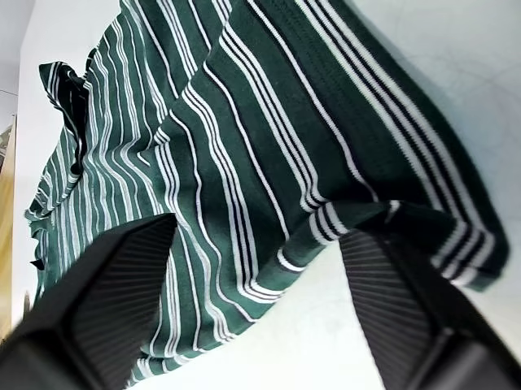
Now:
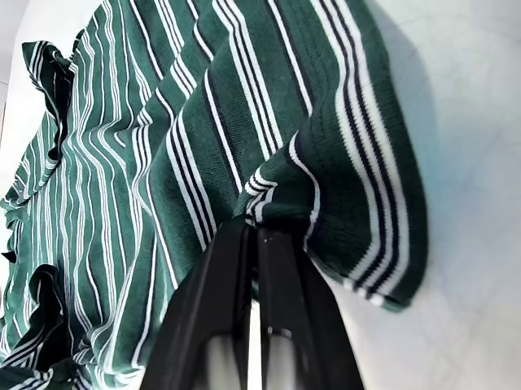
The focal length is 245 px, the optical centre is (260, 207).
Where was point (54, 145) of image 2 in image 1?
[74, 161]
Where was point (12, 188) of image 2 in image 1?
[35, 201]
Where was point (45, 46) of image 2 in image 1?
[61, 67]
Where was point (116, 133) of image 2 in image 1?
[139, 152]
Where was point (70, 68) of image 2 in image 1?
[84, 86]
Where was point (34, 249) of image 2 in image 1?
[62, 257]
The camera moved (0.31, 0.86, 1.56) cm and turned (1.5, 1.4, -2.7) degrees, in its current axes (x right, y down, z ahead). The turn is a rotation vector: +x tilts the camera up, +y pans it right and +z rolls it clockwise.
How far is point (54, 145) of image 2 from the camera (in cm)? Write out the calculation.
Match in image 1: (74, 161)
Lens distortion: small
Corrected for the turn = (74, 161) rotated by (-1.5, -1.4, 2.7) degrees = (68, 158)
Disparity in x = 68 - 54 = 14 px
Pixels from centre = 68 - 260 = -192 px
Depth = (focal length * move right - pixels from centre * move ahead) / disparity = (245 * 0.31 - (-192) * 1.56) / 14 = (75.95 - (-299.52)) / 14 = 375.47 / 14 = 26.8 cm
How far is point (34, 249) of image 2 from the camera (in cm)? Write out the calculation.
Match in image 1: (62, 257)
Lens distortion: small
Corrected for the turn = (62, 257) rotated by (-1.5, -1.4, 2.7) degrees = (48, 255)
Disparity in x = 48 - 34 = 14 px
Pixels from centre = 48 - 260 = -212 px
Depth = (focal length * move right - pixels from centre * move ahead) / disparity = (245 * 0.31 - (-212) * 1.56) / 14 = (75.95 - (-330.72)) / 14 = 406.67 / 14 = 29.0 cm
